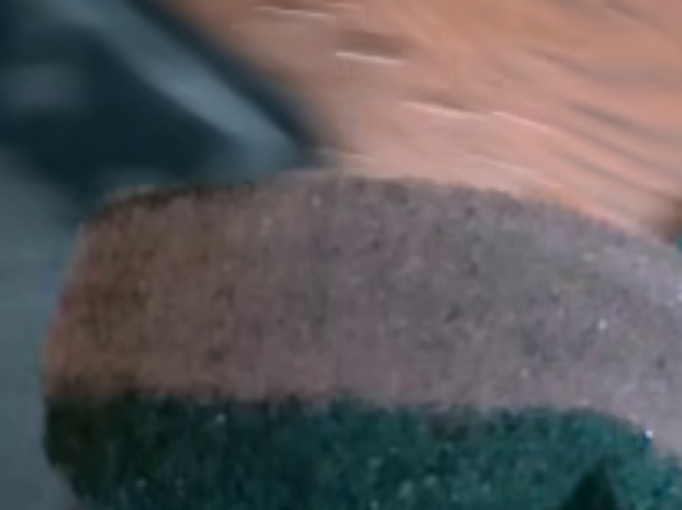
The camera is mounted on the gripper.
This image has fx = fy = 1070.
How far from the camera would you say the spot at pixel <57, 83> is, in mm? Tell me briefly.
Answer:
Maybe 302 mm.
Depth to the spot at pixel <459, 403>, please. In mm, please. Answer in a sentence.
Answer:
It's roughly 70 mm from the lens.
What's the distance between the spot at pixel <57, 83> and the spot at pixel <459, 159>, in mm? Tell me briefly.
Answer:
118 mm
How distant is the spot at pixel <373, 482> from the spot at pixel <459, 403>, in mm? Tell me briefly.
Answer:
Close to 8 mm.
How much distance separates the camera from the spot at pixel <373, 482>, in mm? Tell me briefly.
Answer:
70 mm from the camera.
